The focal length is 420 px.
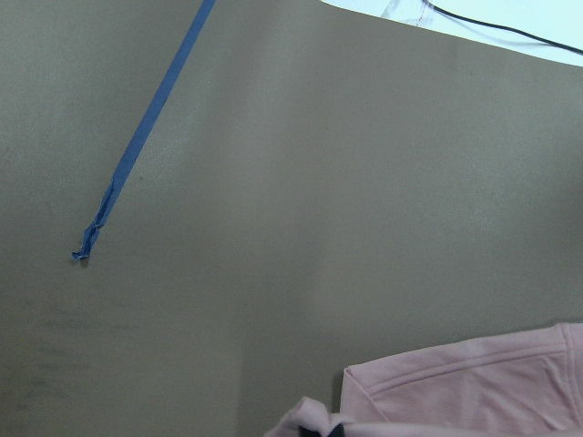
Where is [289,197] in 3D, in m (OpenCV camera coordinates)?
(-0.002, -0.016, 0.280)

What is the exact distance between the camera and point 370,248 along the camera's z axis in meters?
0.27

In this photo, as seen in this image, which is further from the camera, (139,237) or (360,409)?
(139,237)

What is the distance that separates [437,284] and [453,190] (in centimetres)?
6.8

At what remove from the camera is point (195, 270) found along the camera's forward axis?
259 mm

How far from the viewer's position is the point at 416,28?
13.43 inches

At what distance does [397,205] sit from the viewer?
28.1 cm

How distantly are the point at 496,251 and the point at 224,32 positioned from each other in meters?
0.26

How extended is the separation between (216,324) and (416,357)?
11.7cm

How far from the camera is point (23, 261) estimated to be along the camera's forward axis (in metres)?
0.26

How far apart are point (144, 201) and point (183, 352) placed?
0.10 metres

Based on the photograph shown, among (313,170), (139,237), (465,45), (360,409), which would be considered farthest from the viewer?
(465,45)

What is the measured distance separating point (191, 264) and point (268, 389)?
0.09 meters

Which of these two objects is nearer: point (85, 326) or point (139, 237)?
point (85, 326)

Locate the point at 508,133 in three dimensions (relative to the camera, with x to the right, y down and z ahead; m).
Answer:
(0.157, -0.064, 0.307)

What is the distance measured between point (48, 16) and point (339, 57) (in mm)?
229

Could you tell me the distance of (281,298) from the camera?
0.836ft

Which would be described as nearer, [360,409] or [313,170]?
[360,409]

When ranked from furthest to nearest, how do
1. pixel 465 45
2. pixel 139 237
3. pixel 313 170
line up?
pixel 465 45 > pixel 313 170 > pixel 139 237

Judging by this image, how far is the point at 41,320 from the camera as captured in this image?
244 mm

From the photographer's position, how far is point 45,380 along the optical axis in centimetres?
23.2

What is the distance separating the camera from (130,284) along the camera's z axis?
254mm

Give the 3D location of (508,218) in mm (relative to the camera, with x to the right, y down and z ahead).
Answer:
(144, -2, 281)
